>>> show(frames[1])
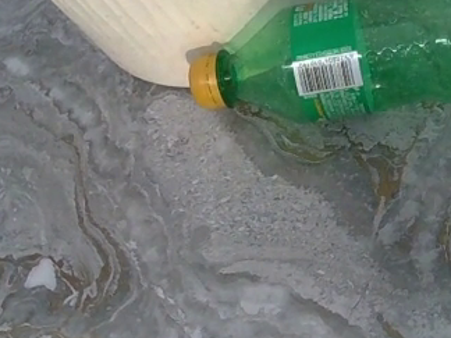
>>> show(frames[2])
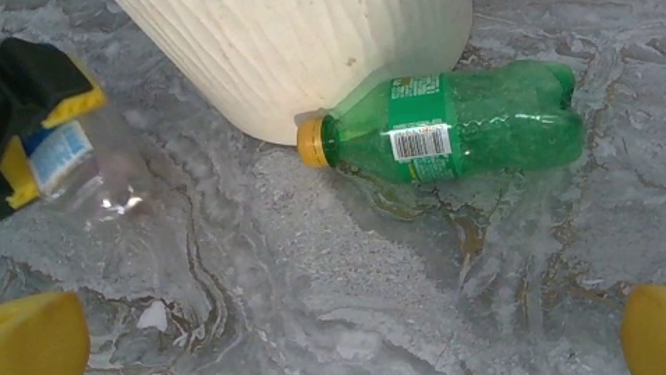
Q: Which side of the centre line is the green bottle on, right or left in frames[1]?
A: right
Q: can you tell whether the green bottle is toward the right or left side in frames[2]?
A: right
